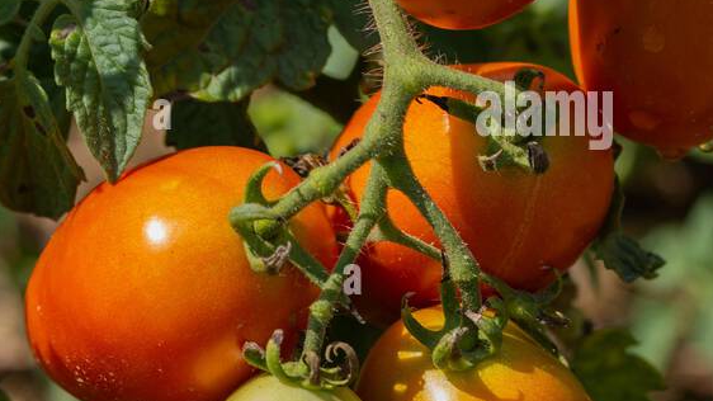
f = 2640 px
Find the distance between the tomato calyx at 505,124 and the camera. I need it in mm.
Roughly 481 mm from the viewpoint.
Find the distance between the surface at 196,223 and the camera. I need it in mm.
Roughly 498 mm from the viewpoint.
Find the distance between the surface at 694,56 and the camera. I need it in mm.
Roughly 502 mm from the viewpoint.
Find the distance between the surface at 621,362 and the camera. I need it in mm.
Roughly 589 mm from the viewpoint.
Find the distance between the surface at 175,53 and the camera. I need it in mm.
Roughly 555 mm from the viewpoint.
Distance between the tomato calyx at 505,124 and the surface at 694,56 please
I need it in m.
I get 0.043 m.
